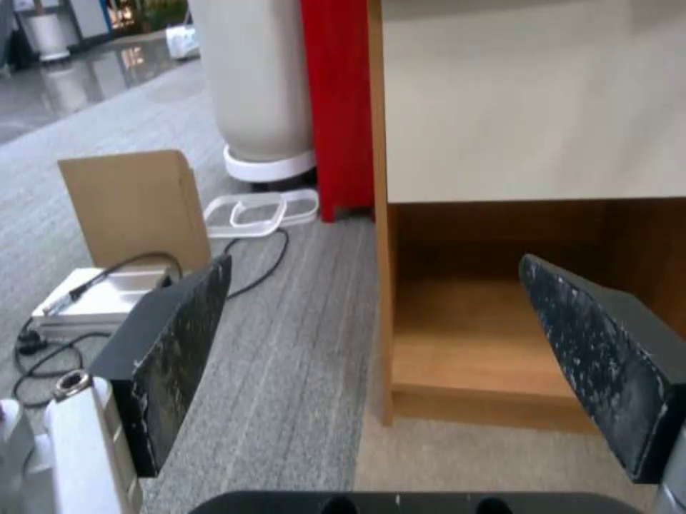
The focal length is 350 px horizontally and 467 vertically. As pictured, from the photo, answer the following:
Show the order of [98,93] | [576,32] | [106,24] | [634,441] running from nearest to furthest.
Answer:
[634,441] → [576,32] → [98,93] → [106,24]

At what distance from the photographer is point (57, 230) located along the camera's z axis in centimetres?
109.2

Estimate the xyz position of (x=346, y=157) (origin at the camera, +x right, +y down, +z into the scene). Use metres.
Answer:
(0.008, -0.188, 0.875)

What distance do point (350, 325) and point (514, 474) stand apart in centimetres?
32.5

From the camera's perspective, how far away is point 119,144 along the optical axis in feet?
5.549

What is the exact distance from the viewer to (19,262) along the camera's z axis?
97.7 centimetres

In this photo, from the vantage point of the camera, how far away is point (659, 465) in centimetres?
7.5

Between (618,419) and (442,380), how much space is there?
1.331ft

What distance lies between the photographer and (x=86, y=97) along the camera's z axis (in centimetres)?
268.3

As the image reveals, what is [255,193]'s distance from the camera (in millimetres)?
1061

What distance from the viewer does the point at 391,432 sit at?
50.4cm

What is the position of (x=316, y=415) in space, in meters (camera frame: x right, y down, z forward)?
(-0.043, 0.183, 0.538)

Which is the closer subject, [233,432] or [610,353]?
[610,353]

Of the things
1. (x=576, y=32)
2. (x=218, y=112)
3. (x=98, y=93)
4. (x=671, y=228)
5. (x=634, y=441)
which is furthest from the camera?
(x=98, y=93)

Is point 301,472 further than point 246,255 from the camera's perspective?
No

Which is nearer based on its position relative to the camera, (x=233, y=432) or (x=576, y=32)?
(x=576, y=32)

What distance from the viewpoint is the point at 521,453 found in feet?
1.514

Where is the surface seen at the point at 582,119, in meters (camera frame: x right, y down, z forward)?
(0.208, -0.090, 0.302)

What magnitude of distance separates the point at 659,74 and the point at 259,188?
3.255 ft

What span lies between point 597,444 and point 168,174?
2.789ft

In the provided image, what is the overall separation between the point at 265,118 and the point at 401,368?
687 mm

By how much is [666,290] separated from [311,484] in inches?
20.63

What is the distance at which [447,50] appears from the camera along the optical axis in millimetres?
296
